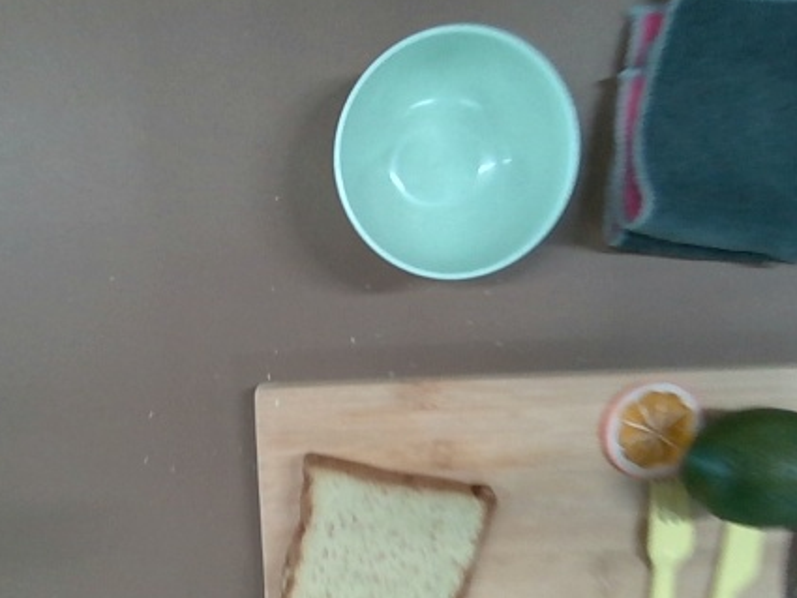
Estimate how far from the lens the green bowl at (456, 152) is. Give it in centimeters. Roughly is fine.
The camera is 39cm from the green bowl at (456, 152).

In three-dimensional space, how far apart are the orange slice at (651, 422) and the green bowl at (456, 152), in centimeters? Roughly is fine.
About 19cm.

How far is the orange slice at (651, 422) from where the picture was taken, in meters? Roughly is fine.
0.42m, roughly.

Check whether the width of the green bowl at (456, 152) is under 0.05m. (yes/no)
no

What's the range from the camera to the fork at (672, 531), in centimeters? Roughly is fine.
That's 44cm.

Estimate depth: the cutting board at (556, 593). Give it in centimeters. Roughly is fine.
About 46cm from the camera.

